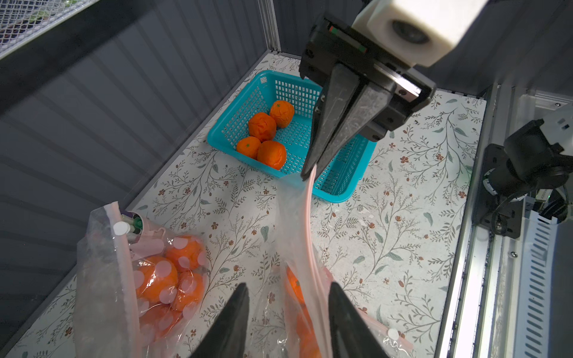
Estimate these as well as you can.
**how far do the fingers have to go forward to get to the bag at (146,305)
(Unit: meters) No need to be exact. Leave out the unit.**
0.13

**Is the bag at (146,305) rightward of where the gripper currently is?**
No

